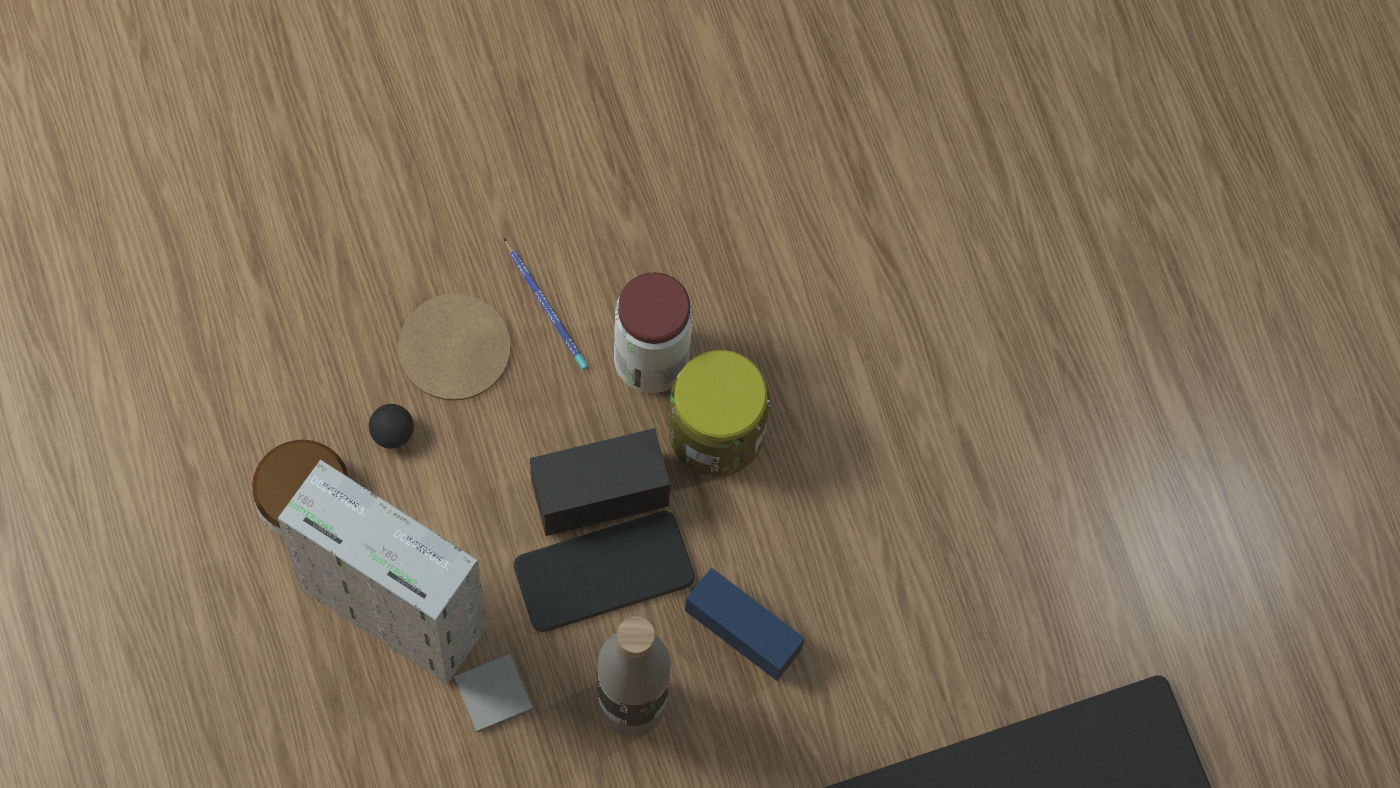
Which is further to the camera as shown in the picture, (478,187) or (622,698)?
(478,187)

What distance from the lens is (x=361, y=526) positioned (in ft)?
8.62

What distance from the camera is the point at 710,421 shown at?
9.125ft

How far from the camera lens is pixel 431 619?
8.566 feet

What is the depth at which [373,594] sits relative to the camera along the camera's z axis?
2.66 metres

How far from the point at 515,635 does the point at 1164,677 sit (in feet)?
1.86

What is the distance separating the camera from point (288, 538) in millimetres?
2671

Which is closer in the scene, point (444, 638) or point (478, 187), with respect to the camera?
point (444, 638)

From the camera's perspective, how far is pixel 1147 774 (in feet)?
9.15

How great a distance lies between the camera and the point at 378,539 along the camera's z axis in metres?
2.62

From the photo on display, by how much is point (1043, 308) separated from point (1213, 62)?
29.9 cm

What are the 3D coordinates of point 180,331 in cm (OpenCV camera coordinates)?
(-46.6, -5.6, 290.5)

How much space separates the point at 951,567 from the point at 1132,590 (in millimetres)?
161

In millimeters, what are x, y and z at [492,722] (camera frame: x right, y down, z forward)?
(-179, 283, 2789)

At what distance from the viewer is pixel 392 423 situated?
284.1 centimetres

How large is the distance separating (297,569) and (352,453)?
0.501 feet
